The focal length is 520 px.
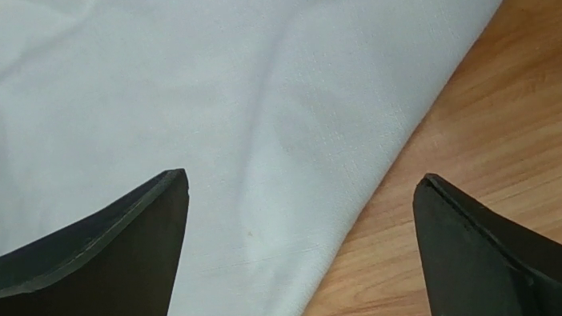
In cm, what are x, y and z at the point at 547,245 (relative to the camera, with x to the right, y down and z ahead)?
(4.7, 1.5, 8.9)

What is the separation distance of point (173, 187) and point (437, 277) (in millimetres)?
71

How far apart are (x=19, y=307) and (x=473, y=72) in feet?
0.610

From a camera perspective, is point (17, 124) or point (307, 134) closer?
point (307, 134)

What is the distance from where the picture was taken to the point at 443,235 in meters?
0.117

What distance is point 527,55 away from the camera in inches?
7.63

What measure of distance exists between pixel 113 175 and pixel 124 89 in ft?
0.191

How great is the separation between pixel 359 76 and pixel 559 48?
0.082 meters

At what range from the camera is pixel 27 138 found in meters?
0.366

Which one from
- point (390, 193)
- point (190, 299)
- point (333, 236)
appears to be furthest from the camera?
point (190, 299)

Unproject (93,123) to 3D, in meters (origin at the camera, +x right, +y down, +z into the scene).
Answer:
(-0.118, -0.022, 0.328)

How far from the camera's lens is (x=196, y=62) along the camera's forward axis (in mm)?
275

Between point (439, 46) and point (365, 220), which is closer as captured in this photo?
point (439, 46)

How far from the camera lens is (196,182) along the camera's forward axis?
0.296 m

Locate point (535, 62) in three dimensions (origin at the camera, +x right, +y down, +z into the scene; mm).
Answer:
(99, -37, 193)

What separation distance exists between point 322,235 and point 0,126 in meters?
0.261

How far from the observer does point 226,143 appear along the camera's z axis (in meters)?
0.278

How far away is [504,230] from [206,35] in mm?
204

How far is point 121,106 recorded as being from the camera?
1.022 feet

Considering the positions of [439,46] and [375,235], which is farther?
[375,235]

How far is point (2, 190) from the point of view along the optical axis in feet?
1.304

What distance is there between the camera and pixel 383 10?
217 millimetres

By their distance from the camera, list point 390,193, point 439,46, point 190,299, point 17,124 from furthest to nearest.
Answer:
1. point 17,124
2. point 190,299
3. point 390,193
4. point 439,46
